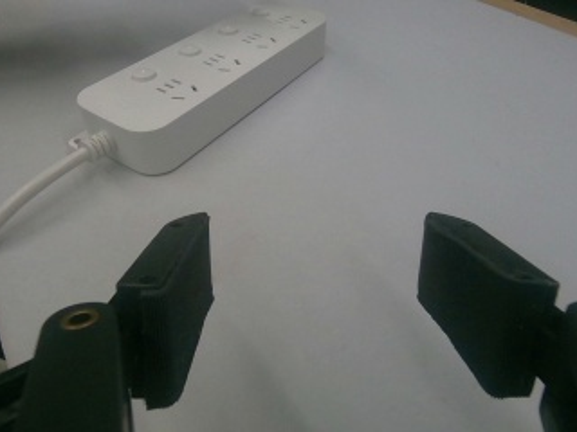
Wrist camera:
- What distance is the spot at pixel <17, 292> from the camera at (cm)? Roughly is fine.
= 17
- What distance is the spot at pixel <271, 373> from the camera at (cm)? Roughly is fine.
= 15
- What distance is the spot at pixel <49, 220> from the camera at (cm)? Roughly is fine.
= 20
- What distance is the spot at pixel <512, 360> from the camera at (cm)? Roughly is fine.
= 8
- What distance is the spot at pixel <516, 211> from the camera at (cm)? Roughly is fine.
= 22
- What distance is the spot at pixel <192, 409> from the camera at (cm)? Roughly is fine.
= 14
